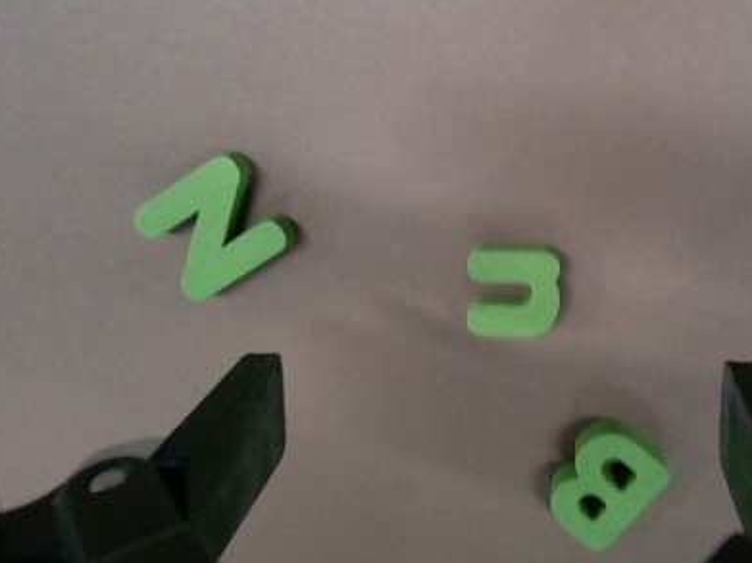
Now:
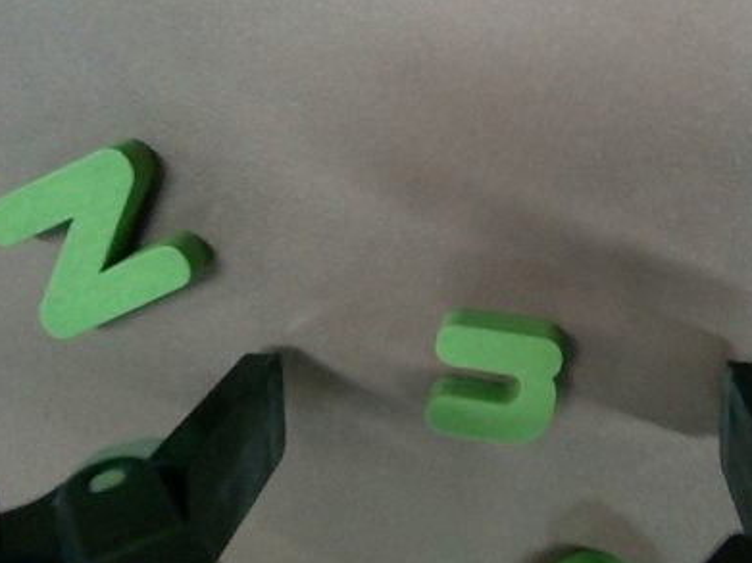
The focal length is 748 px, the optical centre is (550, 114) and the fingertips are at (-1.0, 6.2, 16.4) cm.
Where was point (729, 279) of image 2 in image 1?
[676, 197]
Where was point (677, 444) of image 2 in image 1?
[658, 324]
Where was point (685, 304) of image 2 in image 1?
[647, 220]
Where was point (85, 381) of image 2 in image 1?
[220, 329]
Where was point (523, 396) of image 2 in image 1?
[536, 298]
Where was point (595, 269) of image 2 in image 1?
[576, 202]
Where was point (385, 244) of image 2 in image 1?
[422, 203]
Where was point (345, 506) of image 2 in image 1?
[415, 404]
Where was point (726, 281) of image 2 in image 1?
[674, 199]
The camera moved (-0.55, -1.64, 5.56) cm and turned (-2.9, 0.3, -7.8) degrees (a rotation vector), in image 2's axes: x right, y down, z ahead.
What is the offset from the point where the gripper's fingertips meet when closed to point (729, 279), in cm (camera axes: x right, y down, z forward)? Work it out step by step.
Same point in image 1: (676, 197)
Lens distortion: small
With the camera's turn undone = (676, 197) rotated by (2.9, -0.3, 7.8) degrees = (662, 175)
Parallax in y = 175 − 279 = -104 px
Pixels from centre = 175 − 114 = 61 px
Depth = (focal length × move down − pixels from centre × move ahead) / parallax = (748 × (-1.64) − 61 × 5.56) / (-104) = (-1226.72 − 339.16) / (-104) = -1565.88 / (-104) = 15.1 cm
Right of the camera = (x − centre x) × depth / focal length = (729 − 550) × 15.1 / 748 = 3.6 cm
Down from the camera = (y − centre y) × depth / focal length = (279 − 114) × 15.1 / 748 = 3.3 cm
Offset = (right, down, depth) − fingertips = (3.6, 3.3, 15.1) − (-1.0, 6.2, 16.4) = (4.6, -2.9, -1.3) cm
If I closed now, would that point be between the fingertips? no
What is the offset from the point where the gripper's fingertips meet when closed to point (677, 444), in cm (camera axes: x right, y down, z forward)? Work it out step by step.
Same point in image 1: (658, 324)
Lens distortion: small
With the camera's turn undone = (658, 324) rotated by (2.9, -0.3, 7.8) degrees = (626, 296)
Parallax in y = 296 − 444 = -148 px
Pixels from centre = 296 − 114 = 182 px
Depth = (focal length × move down − pixels from centre × move ahead) / parallax = (748 × (-1.64) − 182 × 5.56) / (-148) = (-1226.72 − 1011.92) / (-148) = -2238.64 / (-148) = 15.1 cm
Right of the camera = (x − centre x) × depth / focal length = (677 − 550) × 15.1 / 748 = 2.6 cm
Down from the camera = (y − centre y) × depth / focal length = (444 − 114) × 15.1 / 748 = 6.7 cm
Offset = (right, down, depth) − fingertips = (2.6, 6.7, 15.1) − (-1.0, 6.2, 16.4) = (3.6, 0.5, -1.3) cm
If I closed now, would that point be between the fingertips? maybe
